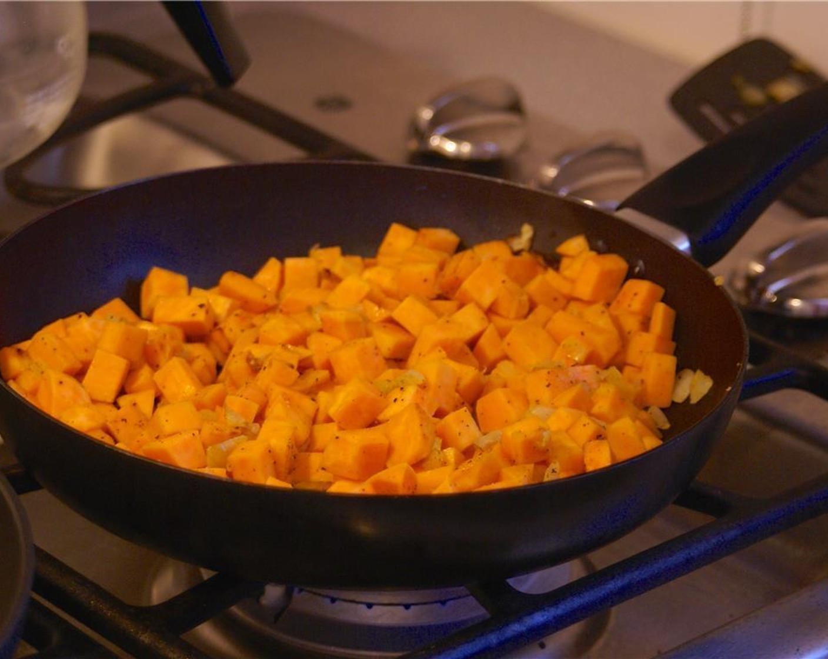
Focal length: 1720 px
Give me the range from the camera to the surface at (697, 230). Its depth is about 61 cm.
i need the depth for the sweet potato cube at pixel (586, 334) 60 cm or so.
How much distance separates the camera from the surface at (741, 215)? 61 cm.
Estimate the distance between the camera and the surface at (804, 372). 59 cm or so.
What is the true 3D distance from the sweet potato cube at pixel (586, 334) to the surface at (697, 230)? Around 5 cm, point to point.
